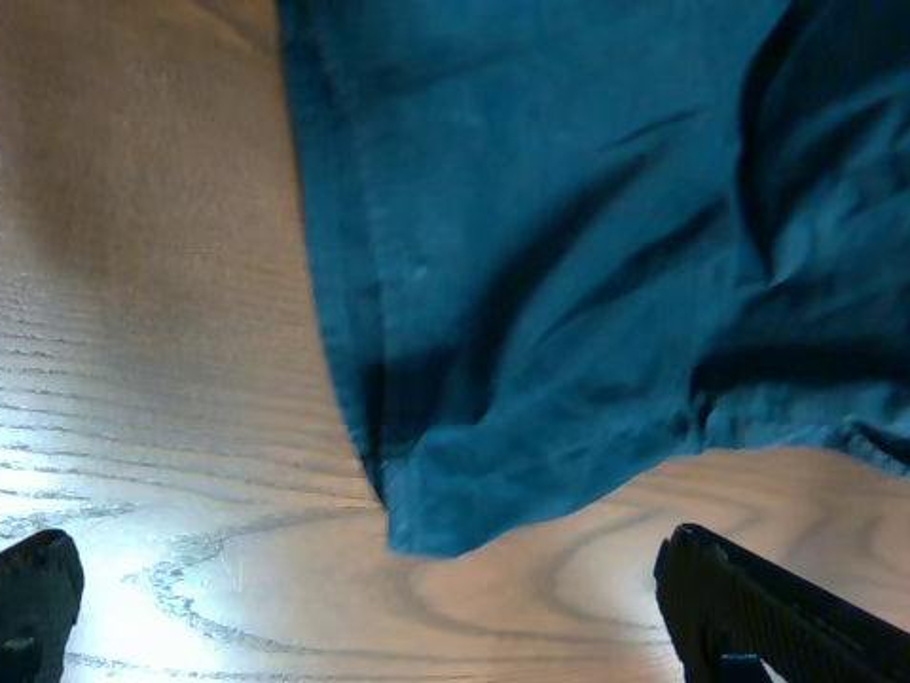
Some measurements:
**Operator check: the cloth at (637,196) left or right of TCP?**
Right for the cloth at (637,196).

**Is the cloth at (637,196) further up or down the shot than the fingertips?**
In the shot, the cloth at (637,196) appears further up.

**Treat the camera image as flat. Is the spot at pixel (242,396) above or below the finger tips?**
The spot at pixel (242,396) appears above the finger tips in the camera image.

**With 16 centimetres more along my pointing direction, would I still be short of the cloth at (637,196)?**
yes

